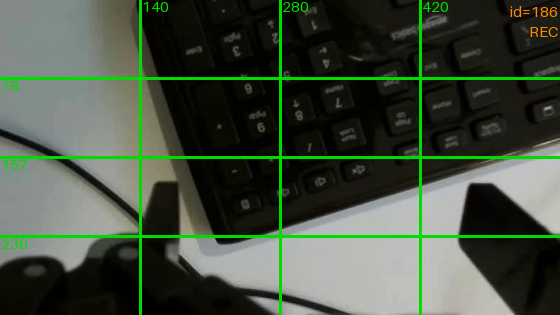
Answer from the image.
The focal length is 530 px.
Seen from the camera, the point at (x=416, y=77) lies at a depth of 25.6 centimetres.
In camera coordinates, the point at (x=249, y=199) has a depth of 25.9 centimetres.
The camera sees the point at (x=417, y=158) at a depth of 26.2 centimetres.
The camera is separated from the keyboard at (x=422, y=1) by 25.2 centimetres.
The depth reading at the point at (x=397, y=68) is 25.4 centimetres.
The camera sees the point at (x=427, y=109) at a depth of 25.8 centimetres.
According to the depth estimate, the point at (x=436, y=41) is 25.6 centimetres from the camera.
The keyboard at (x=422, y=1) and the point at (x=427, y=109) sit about 5.0 centimetres from each other.
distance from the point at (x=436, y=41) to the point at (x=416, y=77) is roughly 1.9 centimetres
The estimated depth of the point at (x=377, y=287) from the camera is 30.1 centimetres.
